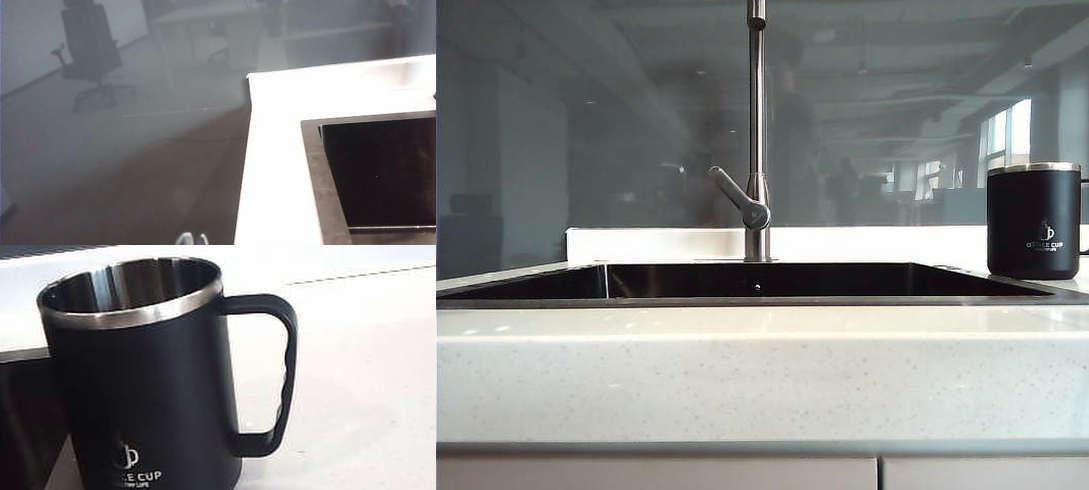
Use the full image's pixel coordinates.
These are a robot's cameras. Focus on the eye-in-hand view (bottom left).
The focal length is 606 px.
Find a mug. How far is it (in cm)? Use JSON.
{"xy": [146, 392], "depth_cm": 25.1}
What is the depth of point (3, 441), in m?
0.52
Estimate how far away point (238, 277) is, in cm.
60.4
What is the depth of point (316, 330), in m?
0.49
